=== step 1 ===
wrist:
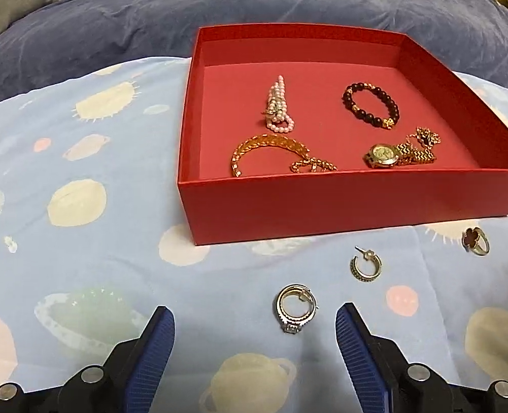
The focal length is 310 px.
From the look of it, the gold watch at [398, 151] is 21.4 cm from the camera.
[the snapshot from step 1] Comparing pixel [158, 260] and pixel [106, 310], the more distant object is pixel [158, 260].
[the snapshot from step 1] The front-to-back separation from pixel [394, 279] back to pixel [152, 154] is 6.7 cm.
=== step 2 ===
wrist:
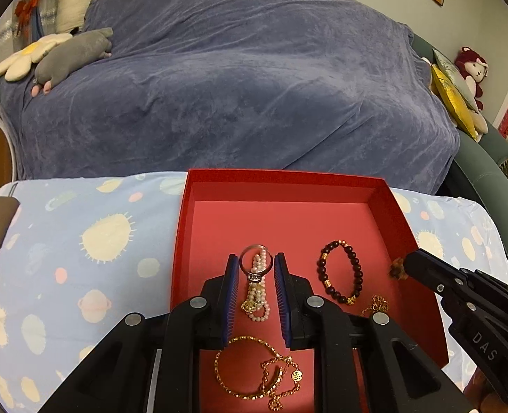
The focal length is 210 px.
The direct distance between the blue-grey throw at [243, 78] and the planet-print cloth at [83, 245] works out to 59.4 cm.
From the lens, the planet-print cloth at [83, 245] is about 18.5 cm away.
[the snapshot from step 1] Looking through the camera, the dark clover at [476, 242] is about 17.0 cm away.
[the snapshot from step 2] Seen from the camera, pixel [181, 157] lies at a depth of 67.5 cm.
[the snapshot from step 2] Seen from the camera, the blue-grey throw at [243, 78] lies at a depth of 56.7 cm.
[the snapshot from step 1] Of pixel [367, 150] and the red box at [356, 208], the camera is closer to the red box at [356, 208].
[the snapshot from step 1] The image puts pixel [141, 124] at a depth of 25.2 cm.
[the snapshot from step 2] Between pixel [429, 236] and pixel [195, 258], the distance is 34.8 cm.
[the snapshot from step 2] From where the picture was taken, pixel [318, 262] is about 21.5 cm away.
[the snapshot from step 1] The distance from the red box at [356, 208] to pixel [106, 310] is 14.3 cm.
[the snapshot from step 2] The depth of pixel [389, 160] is 72.0 cm.
